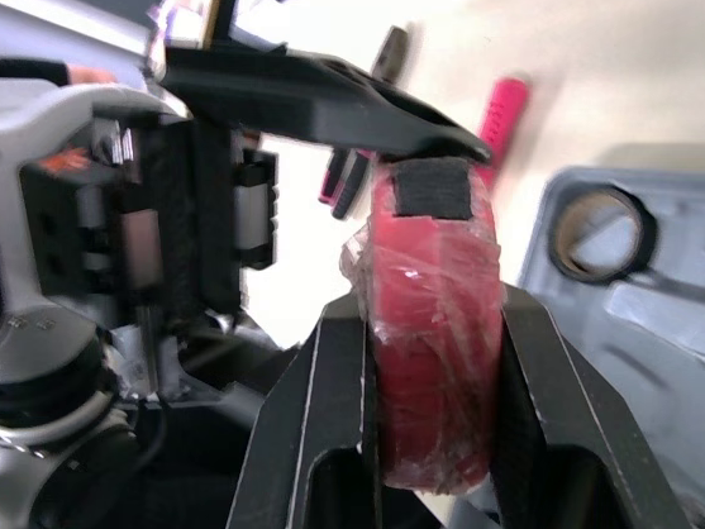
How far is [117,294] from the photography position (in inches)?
4.86

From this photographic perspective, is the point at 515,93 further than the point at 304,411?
Yes

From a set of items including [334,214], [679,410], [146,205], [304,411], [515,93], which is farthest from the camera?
[334,214]

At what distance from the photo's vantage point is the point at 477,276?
6.6 cm

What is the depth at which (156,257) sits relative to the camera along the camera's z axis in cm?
12.5

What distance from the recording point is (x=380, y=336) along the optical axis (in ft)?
0.218

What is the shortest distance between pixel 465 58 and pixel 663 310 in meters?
0.197

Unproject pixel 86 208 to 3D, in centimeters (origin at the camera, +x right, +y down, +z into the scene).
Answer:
(-6.1, -1.3, 11.5)

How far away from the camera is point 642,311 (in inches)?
6.87

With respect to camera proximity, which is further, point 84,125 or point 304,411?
point 84,125

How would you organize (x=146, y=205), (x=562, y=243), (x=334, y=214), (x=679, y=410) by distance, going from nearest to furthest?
(x=146, y=205), (x=679, y=410), (x=562, y=243), (x=334, y=214)

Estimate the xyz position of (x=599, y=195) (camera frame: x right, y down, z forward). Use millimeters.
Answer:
(100, -28, 195)

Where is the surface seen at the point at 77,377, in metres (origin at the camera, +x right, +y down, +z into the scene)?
(-0.133, 0.055, 0.242)

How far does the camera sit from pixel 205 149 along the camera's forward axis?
0.117m

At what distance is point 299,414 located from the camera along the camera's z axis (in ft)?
0.199

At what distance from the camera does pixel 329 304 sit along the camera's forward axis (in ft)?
0.261

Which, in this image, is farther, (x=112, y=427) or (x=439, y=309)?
(x=112, y=427)

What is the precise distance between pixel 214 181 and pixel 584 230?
151mm

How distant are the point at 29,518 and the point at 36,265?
197 mm

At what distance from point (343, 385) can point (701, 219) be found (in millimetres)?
158

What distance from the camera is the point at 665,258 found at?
171mm

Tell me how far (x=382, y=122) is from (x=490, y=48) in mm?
227
